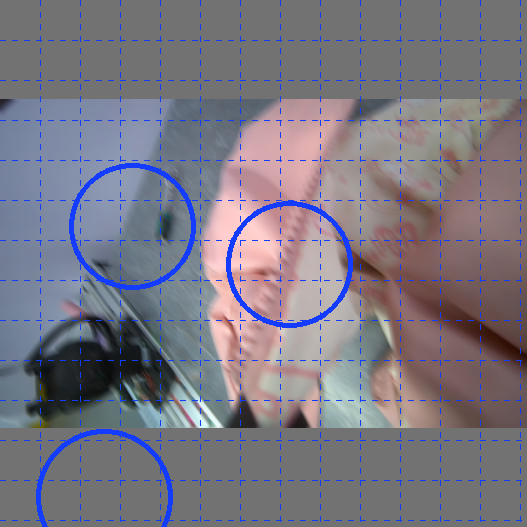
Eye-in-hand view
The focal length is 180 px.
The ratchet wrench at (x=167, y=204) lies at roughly 40 cm from the camera.
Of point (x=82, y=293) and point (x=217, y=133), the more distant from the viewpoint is point (x=82, y=293).
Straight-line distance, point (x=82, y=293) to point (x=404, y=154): 78 cm.
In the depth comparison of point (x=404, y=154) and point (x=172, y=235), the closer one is point (x=404, y=154).
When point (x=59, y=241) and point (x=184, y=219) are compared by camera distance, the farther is point (x=59, y=241).
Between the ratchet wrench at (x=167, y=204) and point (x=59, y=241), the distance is 31 cm.
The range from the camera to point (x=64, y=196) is 42 cm.
